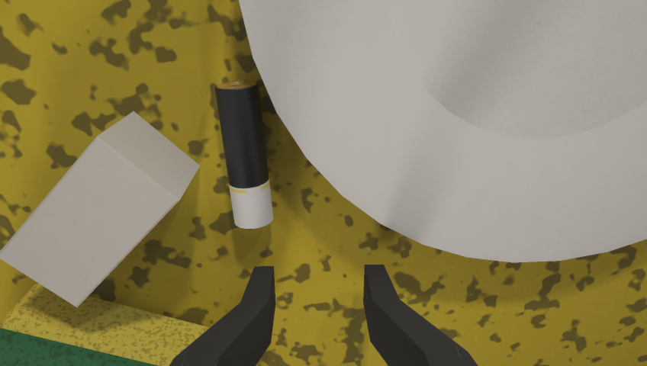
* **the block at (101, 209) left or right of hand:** left
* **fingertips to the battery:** 6.1 cm
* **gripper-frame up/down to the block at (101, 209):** up by 4.3 cm
